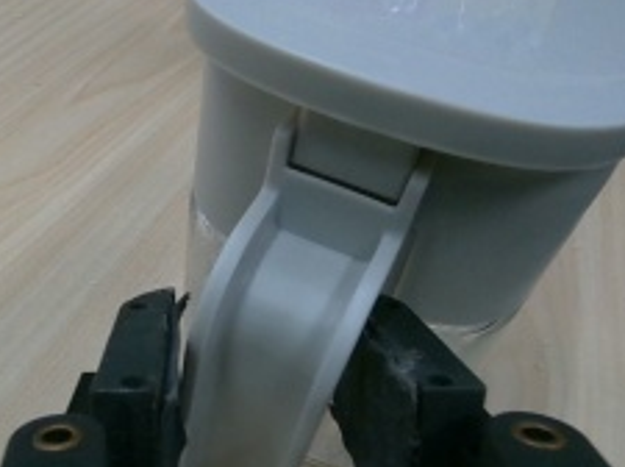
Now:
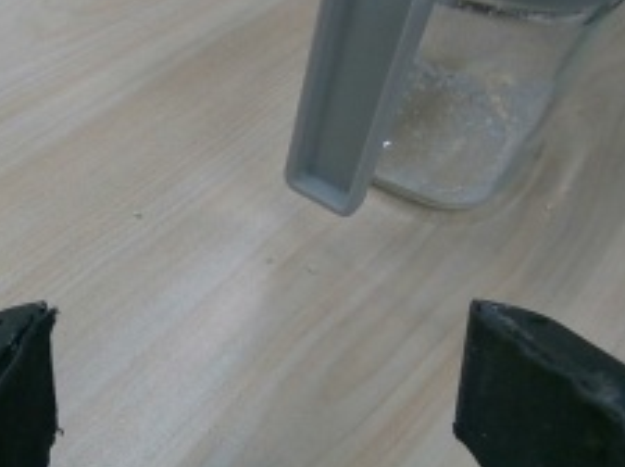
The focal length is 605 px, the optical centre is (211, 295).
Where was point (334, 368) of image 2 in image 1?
out of view
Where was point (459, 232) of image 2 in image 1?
hidden
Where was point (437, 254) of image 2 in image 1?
hidden
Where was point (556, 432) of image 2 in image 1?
on the gripper
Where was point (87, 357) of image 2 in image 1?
out of view
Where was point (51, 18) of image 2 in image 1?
out of view
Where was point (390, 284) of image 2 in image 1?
out of view
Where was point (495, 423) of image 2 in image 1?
on the gripper
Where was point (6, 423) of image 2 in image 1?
on the gripper
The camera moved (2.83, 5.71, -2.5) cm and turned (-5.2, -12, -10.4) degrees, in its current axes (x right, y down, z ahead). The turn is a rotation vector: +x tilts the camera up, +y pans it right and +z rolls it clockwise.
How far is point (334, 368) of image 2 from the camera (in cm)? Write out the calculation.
In image 1: out of view, so can't triangulate
Depth by eye ≈ 16.0 cm
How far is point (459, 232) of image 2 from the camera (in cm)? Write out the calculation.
In image 1: hidden, so can't triangulate
Depth by eye ≈ 18.9 cm
